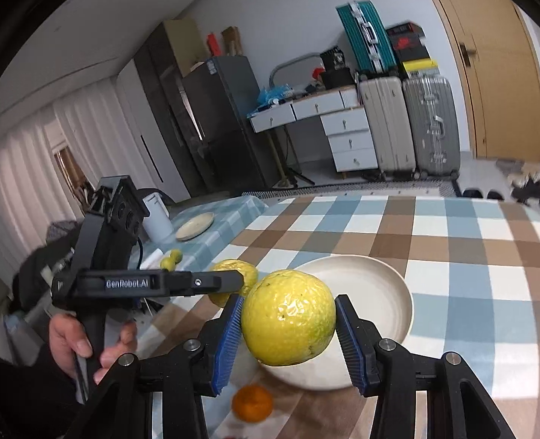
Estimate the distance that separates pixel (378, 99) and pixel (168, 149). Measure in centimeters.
325.5 cm or so.
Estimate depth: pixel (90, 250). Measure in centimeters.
About 13.9 cm.
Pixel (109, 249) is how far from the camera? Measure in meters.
Roughly 0.155 m from the viewpoint.
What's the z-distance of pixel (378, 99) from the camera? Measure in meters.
Looks like 1.576 m.
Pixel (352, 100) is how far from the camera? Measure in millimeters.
It's roughly 1744 mm from the lens.
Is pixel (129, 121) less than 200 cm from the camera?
nope
